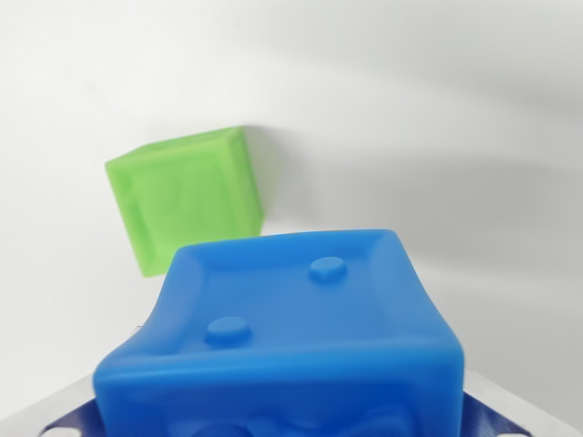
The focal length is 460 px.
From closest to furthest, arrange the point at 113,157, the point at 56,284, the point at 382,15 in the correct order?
the point at 382,15 < the point at 113,157 < the point at 56,284

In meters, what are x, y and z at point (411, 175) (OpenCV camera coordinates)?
(0.061, -0.025, 0.251)

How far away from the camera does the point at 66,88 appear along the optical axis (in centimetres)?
24.1

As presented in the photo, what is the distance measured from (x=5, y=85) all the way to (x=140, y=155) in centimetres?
9.8

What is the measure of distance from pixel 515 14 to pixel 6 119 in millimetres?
266

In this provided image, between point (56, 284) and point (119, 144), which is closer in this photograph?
point (119, 144)

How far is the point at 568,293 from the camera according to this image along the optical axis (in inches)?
10.63

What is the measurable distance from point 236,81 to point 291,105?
1.20 inches

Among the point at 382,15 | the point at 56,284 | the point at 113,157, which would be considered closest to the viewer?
the point at 382,15

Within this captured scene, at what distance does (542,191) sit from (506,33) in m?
0.086

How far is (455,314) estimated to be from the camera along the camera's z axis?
274 mm

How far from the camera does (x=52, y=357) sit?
0.936 ft

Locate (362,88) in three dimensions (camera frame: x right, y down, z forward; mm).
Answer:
(33, -68, 239)

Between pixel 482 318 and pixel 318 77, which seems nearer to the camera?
pixel 318 77

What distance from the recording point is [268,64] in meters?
0.236

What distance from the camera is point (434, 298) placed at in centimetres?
27.2

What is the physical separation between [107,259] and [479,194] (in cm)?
21.3

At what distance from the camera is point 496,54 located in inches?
9.19

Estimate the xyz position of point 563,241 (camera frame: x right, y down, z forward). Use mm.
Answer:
(149, 12, 261)

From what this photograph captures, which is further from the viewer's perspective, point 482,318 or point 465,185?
point 482,318

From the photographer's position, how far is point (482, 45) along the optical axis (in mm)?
233

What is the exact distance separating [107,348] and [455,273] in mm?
213

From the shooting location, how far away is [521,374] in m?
0.286
